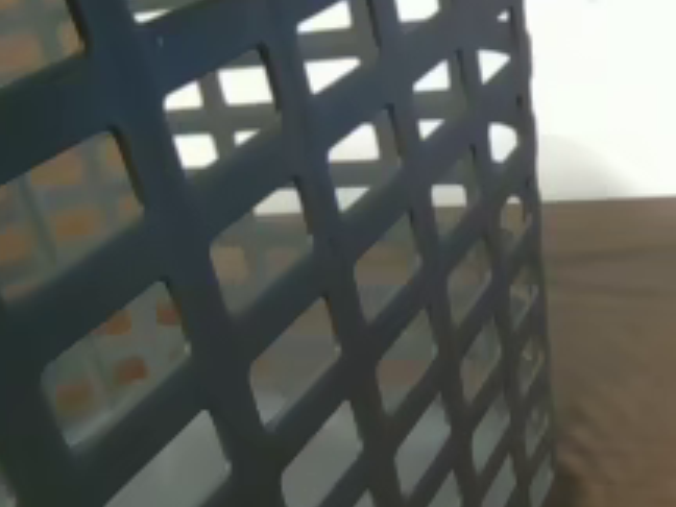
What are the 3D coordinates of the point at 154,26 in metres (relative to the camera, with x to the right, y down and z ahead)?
(-0.024, -0.031, 0.149)

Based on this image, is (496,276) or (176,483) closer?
(176,483)

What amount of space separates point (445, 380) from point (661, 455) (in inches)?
7.31

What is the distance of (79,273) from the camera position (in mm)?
138

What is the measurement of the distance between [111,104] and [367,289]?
3.35 inches

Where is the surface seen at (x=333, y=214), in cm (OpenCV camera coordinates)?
(0.0, -0.7, 18.9)

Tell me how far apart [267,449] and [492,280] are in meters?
0.104

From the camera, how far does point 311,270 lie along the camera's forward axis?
0.600ft

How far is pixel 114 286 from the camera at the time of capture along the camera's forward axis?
0.143 metres

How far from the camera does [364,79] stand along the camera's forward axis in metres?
0.196

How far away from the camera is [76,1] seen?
136 millimetres

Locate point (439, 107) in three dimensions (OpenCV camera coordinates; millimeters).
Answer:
(24, -32, 232)

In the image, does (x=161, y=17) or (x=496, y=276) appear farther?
(x=496, y=276)

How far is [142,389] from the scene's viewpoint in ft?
0.491

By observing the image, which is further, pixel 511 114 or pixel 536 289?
pixel 536 289

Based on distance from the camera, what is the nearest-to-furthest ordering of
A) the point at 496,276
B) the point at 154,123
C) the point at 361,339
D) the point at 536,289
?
1. the point at 154,123
2. the point at 361,339
3. the point at 496,276
4. the point at 536,289

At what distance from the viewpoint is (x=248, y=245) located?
0.602ft

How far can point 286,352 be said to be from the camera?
0.644 feet

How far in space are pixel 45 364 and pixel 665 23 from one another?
1.685ft

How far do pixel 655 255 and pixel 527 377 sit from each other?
0.908 feet

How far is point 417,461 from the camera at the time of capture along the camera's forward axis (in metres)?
0.233

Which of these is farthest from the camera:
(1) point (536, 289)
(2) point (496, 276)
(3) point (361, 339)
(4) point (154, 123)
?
(1) point (536, 289)
